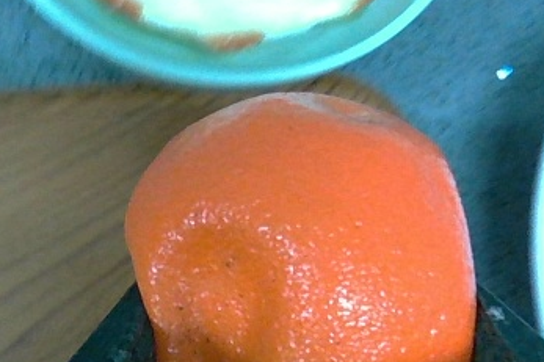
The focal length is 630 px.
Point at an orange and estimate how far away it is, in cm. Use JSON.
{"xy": [303, 296], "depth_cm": 8.3}
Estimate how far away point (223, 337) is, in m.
0.085
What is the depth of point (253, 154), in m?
0.091
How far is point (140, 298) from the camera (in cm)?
9.1
